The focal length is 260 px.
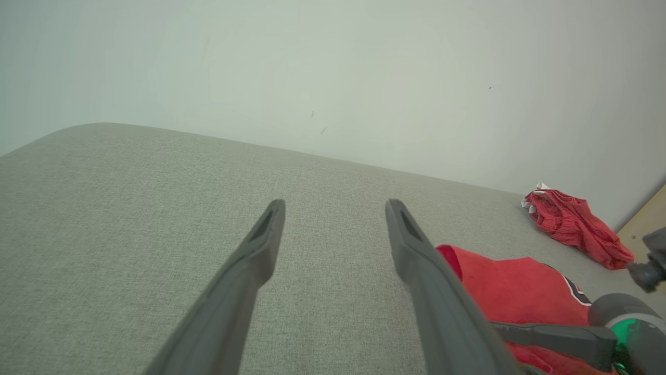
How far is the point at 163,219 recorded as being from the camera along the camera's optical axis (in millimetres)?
253

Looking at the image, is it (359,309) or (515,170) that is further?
(515,170)

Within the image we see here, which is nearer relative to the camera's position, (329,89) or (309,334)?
(309,334)

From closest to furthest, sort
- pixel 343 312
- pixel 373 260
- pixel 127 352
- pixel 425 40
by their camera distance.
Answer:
pixel 127 352 → pixel 343 312 → pixel 373 260 → pixel 425 40

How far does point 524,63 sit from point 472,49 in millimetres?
146

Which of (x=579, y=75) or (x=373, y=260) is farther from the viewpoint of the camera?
(x=579, y=75)

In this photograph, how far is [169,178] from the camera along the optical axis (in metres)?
0.305

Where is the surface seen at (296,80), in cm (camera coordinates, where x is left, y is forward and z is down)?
(8.0, 52.0, -24.8)

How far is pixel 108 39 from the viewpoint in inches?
16.77

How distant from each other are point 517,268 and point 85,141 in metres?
0.566

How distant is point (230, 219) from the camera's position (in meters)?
0.275

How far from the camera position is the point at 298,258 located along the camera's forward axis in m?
0.255

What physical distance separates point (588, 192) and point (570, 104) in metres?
0.398

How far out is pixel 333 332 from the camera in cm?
21.1

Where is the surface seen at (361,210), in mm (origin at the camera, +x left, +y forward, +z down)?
(-36, 344, 14)

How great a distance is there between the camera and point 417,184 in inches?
18.19

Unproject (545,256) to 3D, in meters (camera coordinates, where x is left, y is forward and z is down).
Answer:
(-0.321, 0.374, 0.087)

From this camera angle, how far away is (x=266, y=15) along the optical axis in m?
0.448

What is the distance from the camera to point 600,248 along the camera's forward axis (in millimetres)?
389

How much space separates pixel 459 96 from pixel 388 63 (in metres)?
0.197

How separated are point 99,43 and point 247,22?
27.2 centimetres

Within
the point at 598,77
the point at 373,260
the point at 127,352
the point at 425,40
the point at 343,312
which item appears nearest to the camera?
the point at 127,352

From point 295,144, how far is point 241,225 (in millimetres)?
365
